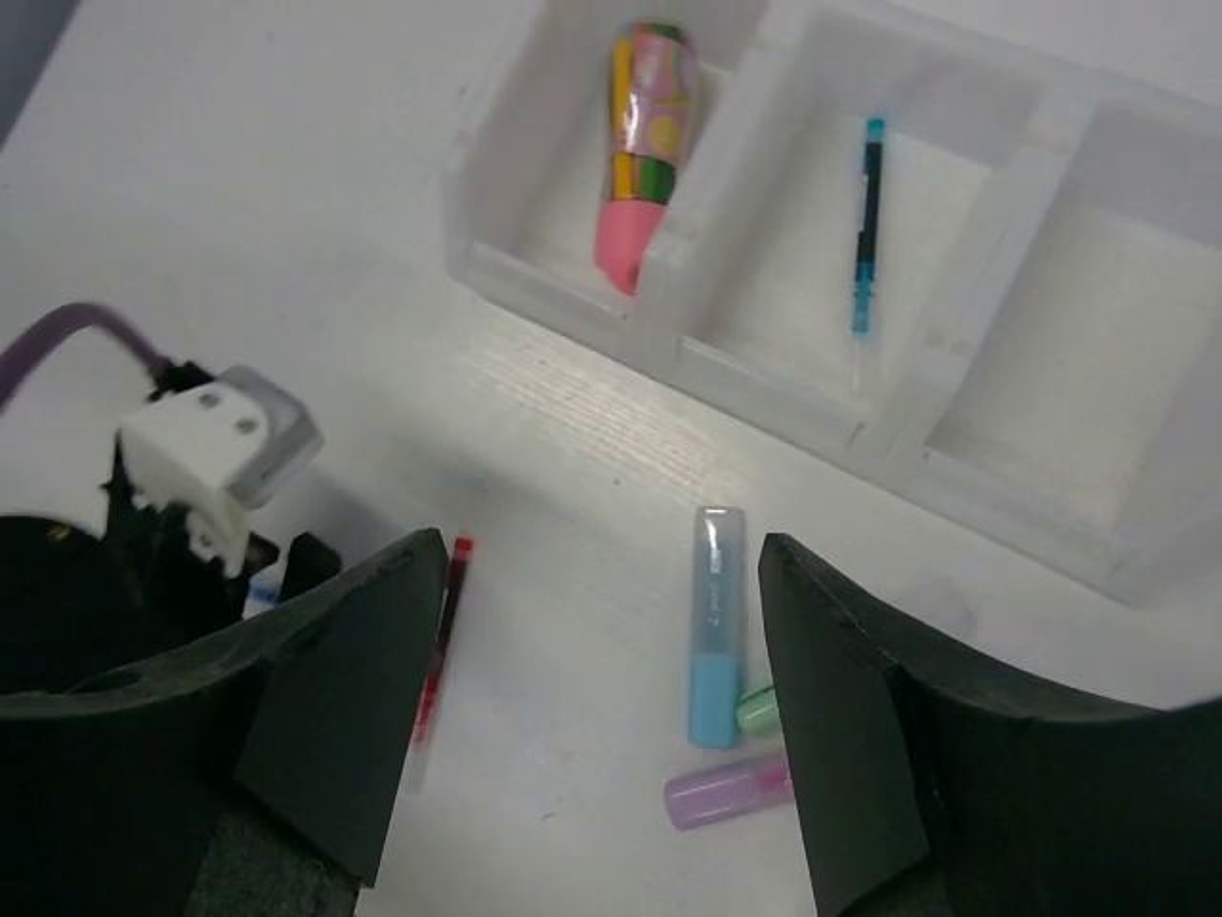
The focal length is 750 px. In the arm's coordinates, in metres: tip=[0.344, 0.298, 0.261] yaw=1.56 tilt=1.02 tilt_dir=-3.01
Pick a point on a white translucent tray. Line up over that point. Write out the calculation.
White translucent tray: at (1037, 409)
Going straight down, the gripper lands at: (723, 550)
Error right in the picture ≈ 0.152 m
Error up in the picture ≈ 0.067 m
Picture right, in the arm's axes = (cos(yaw), sin(yaw)) = (cos(1.56), sin(1.56)) = (0.011, 1.000)
Picture up, in the arm's axes = (-sin(yaw), cos(yaw)) = (-1.000, 0.011)
Move = error right × picture right + error up × picture up = 0.152 × (0.011, 1.000) + 0.067 × (-1.000, 0.011) = (-0.065, 0.153) m
Goal = tip + move = (0.344, 0.298) + (-0.065, 0.153) = (0.279, 0.451) m
Distance to move = √((-0.065)² + 0.153²) = 0.166 m
Lined up to begin with (within 0.02 m)? 0.166 ≥ 0.02, so no
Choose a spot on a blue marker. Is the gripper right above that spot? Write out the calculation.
Blue marker: at (715, 677)
Going straight down, the gripper lands at: (723, 550)
Error right in the picture ≈ -0.004 m
Error up in the picture ≈ -0.062 m
Picture right, in the arm's axes = (cos(yaw), sin(yaw)) = (cos(1.56), sin(1.56)) = (0.011, 1.000)
Picture up, in the arm's axes = (-sin(yaw), cos(yaw)) = (-1.000, 0.011)
Move = error right × picture right + error up × picture up = -0.004 × (0.011, 1.000) + (-0.062) × (-1.000, 0.011) = (0.062, -0.005) m
Goal = tip + move = (0.344, 0.298) + (0.062, -0.005) = (0.406, 0.293) m
Distance to move = √(0.062² + (-0.005)²) = 0.062 m
Lined up (within 0.02 m)? 0.062 ≥ 0.02, so no
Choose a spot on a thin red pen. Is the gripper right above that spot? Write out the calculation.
Thin red pen: at (464, 545)
Going straight down, the gripper lands at: (723, 550)
Error right in the picture ≈ -0.141 m
Error up in the picture ≈ 0.002 m
Picture right, in the arm's axes = (cos(yaw), sin(yaw)) = (cos(1.56), sin(1.56)) = (0.011, 1.000)
Picture up, in the arm's axes = (-sin(yaw), cos(yaw)) = (-1.000, 0.011)
Move = error right × picture right + error up × picture up = -0.141 × (0.011, 1.000) + 0.002 × (-1.000, 0.011) = (-0.004, -0.141) m
Goal = tip + move = (0.344, 0.298) + (-0.004, -0.141) = (0.340, 0.157) m
Distance to move = √((-0.004)² + (-0.141)²) = 0.141 m
Lined up (within 0.02 m)? 0.141 ≥ 0.02, so no
